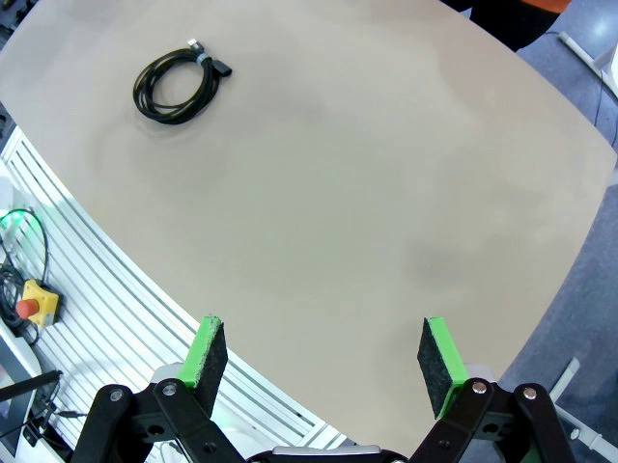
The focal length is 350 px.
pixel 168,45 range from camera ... 46.3 cm
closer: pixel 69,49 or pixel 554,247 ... pixel 554,247
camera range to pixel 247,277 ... 43.2 cm
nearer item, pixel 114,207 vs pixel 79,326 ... pixel 114,207
